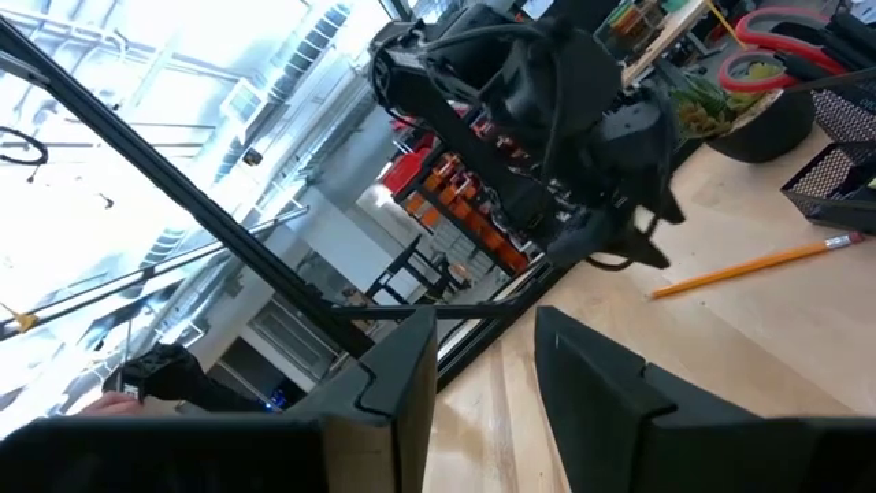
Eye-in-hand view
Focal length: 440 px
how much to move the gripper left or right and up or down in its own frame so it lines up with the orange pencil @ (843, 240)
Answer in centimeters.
right by 28.5 and down by 5.1
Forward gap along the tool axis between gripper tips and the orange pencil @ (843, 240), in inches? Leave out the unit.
8.1
